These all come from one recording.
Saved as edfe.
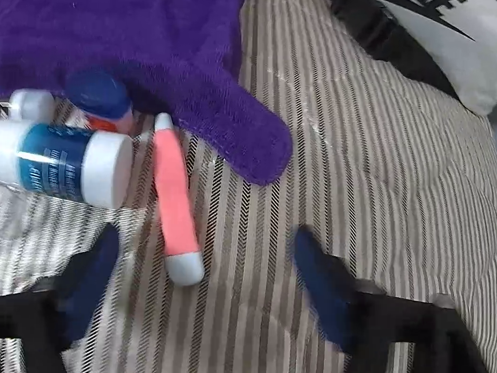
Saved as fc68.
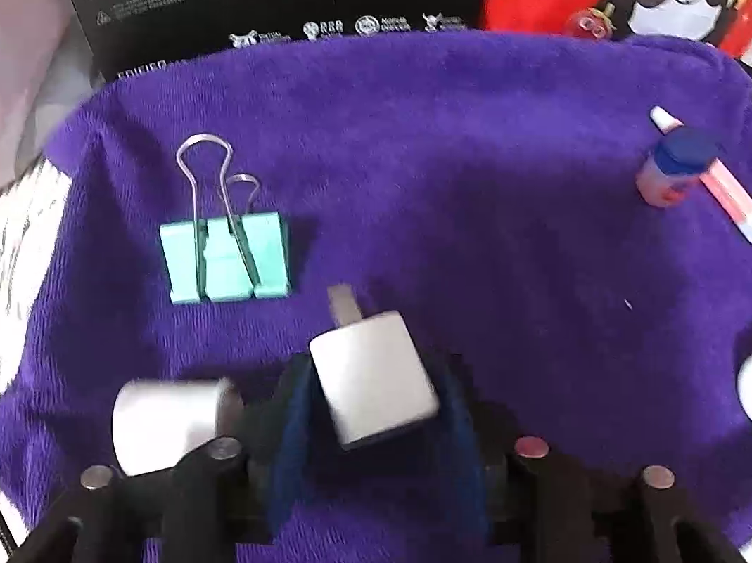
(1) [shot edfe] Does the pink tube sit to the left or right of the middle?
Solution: Left
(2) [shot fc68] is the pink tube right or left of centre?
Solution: Right
